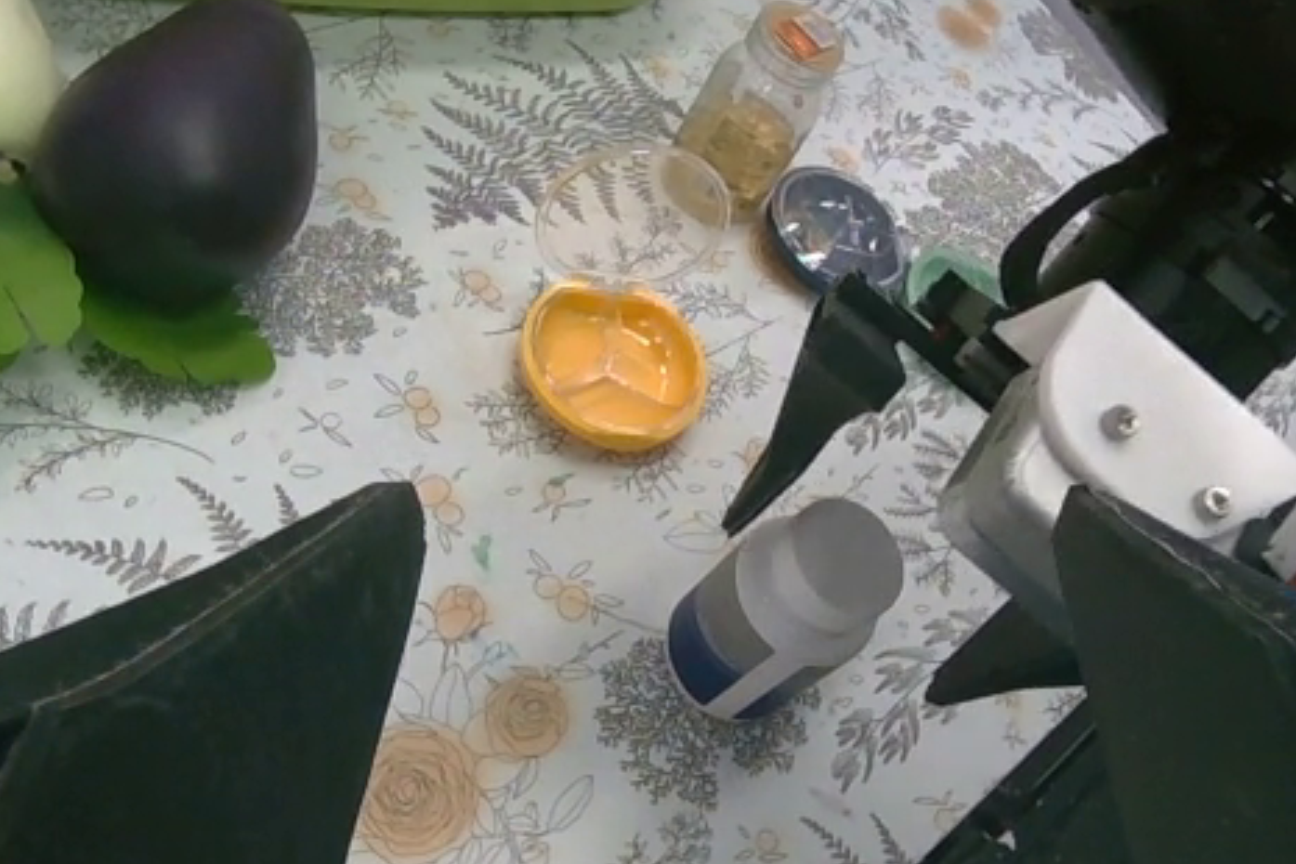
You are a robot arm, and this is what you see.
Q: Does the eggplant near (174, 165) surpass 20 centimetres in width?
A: no
